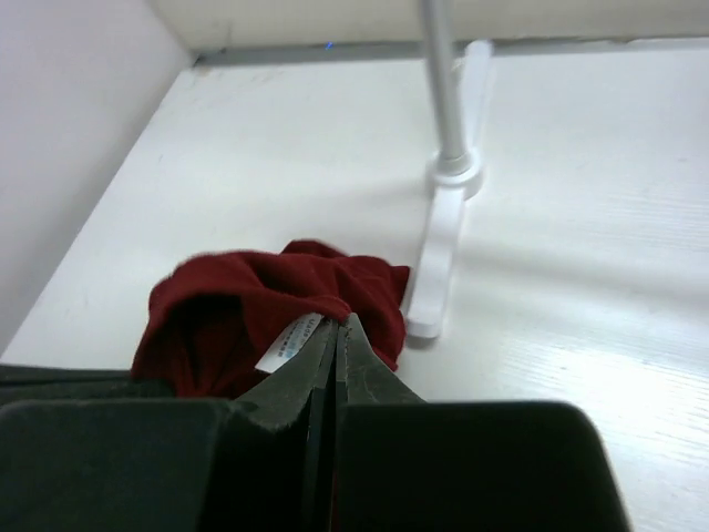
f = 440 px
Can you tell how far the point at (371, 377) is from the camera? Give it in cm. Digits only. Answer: 9.3
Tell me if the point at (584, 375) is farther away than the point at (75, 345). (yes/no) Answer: No
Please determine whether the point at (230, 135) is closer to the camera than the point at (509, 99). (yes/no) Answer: No
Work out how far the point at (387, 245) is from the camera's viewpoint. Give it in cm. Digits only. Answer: 46.2
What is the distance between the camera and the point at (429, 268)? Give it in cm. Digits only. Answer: 41.2
